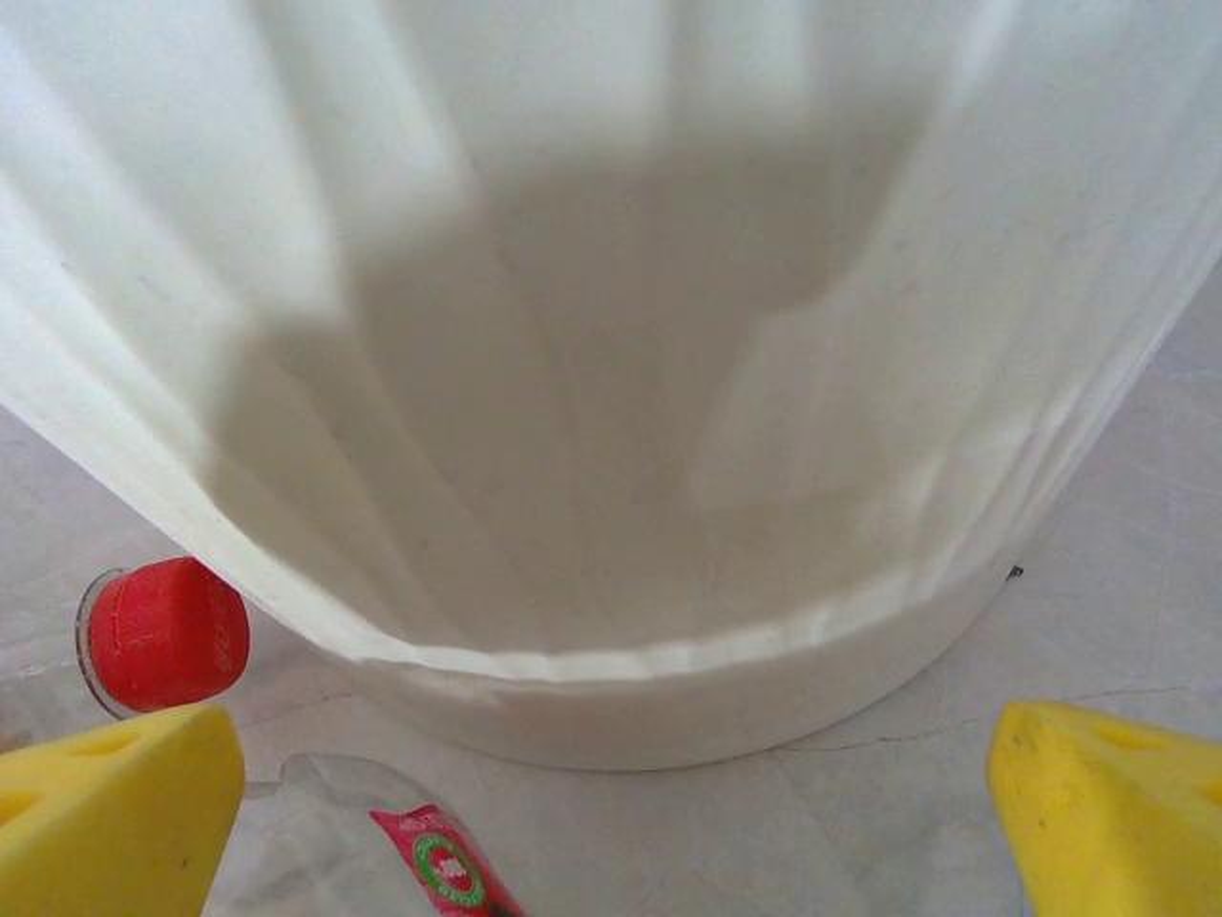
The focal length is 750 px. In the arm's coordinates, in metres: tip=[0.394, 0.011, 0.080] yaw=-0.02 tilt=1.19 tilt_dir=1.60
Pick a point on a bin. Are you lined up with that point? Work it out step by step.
Bin: pixel (631, 381)
Going straight down, the gripper lands at: (660, 878)
Offset right in the image: about 0.009 m, ignoring height (the point only appears left of the landing spot because of the viewpoint)
Offset up in the image: about 0.010 m
Image right, in the arm's axes = (cos(yaw), sin(yaw)) = (cos(-0.02), sin(-0.02)) = (1.000, -0.020)
Image up, in the arm's axes = (-sin(yaw), cos(yaw)) = (0.020, 1.000)
Move = offset right * image right + offset up * image up = 0.009 * (1.000, -0.020) + 0.010 * (0.020, 1.000) = (0.009, 0.010) m
New position = tip + move = (0.394, 0.011) + (0.009, 0.010) = (0.403, 0.021) m
Distance to move = sqrt(0.009^2 + 0.010^2) = 0.013 m
Lined up (within 0.02 m)? 0.013 < 0.02, so yes
